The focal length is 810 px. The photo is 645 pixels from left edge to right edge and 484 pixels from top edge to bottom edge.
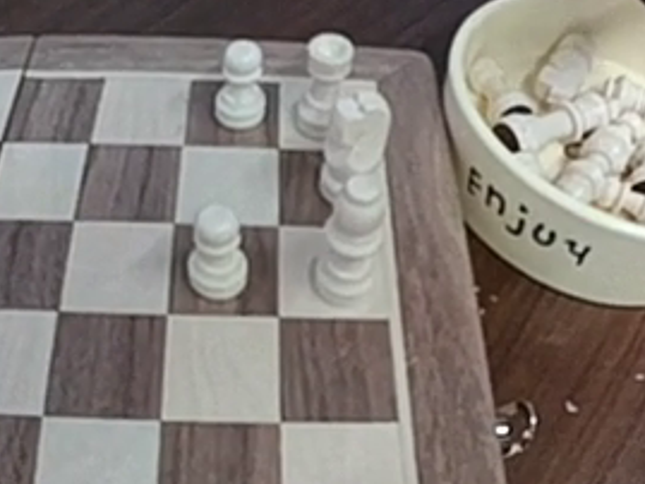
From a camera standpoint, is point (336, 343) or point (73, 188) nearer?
point (336, 343)

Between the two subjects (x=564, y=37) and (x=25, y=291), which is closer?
(x=25, y=291)

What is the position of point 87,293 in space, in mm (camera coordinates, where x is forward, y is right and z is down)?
(212, -63, 13)

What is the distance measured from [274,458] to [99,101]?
5.25 inches

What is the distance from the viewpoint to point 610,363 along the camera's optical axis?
24.2 cm

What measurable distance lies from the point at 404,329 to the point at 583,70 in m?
0.144

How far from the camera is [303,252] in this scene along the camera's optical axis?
0.228m

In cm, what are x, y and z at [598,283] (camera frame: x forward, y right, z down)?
(24.7, 8.8, 1.3)

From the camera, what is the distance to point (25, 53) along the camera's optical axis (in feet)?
0.877

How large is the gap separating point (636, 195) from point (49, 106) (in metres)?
0.197

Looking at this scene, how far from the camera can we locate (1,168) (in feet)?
0.772

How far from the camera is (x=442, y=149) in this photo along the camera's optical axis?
10.12 inches

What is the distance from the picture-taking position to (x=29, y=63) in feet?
0.869

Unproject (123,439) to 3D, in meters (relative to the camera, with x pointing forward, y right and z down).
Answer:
(0.188, -0.049, 0.047)

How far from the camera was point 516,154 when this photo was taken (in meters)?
0.263

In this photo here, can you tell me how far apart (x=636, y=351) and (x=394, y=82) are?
0.400 ft

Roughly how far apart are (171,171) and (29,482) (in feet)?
0.337

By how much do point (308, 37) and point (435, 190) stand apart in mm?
111

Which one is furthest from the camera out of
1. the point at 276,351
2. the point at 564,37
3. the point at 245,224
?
the point at 564,37

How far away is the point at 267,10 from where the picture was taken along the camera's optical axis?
0.333 meters

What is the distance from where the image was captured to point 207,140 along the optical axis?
25.0 centimetres

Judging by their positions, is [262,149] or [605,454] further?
[262,149]

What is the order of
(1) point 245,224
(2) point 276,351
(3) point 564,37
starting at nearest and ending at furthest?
(2) point 276,351 → (1) point 245,224 → (3) point 564,37
